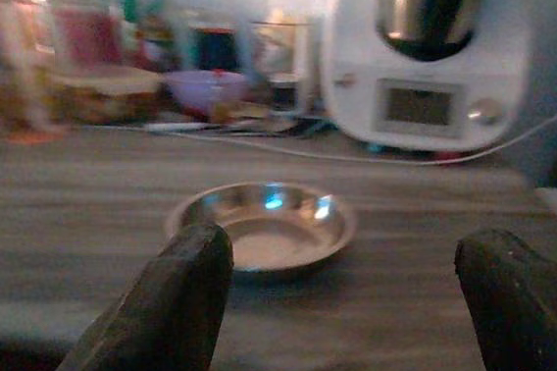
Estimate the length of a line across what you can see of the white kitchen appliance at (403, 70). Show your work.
True span ≈ 28.6 cm
Edge pixels: (322, 70), (530, 70)
Span in pixels = 530 − 322 = 208 px
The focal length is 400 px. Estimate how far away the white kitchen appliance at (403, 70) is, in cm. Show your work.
Depth = focal length × true span / span in pixels = 400 × 28.6 / 208 = 55.0 cm
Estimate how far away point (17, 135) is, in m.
0.520
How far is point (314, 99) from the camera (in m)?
0.738
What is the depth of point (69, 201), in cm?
38.0
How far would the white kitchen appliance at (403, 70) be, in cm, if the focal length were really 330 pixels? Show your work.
Depth = focal length × true span / span in pixels = 330 × 28.6 / 208 = 45.4 cm
